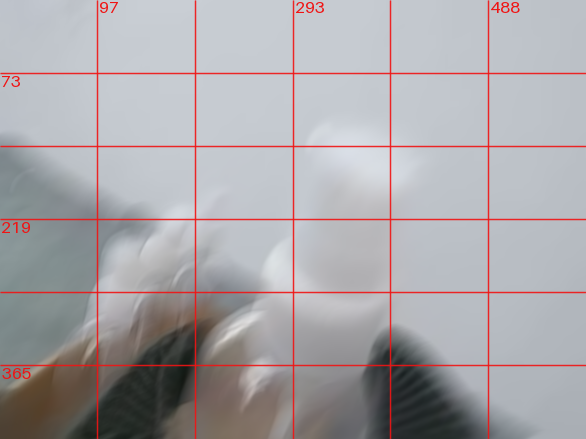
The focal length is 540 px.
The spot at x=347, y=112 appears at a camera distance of 0.53 m.
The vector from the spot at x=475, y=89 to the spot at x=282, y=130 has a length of 0.19 m.
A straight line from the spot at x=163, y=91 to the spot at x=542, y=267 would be 0.43 m long.
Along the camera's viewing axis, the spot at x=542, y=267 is 0.49 m out.
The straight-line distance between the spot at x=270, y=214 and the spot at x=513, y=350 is 0.28 m.
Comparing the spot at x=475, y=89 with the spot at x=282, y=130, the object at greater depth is the spot at x=282, y=130.
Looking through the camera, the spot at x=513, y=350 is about 0.52 m away.
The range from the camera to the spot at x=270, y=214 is 0.59 m.
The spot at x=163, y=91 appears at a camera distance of 0.61 m.
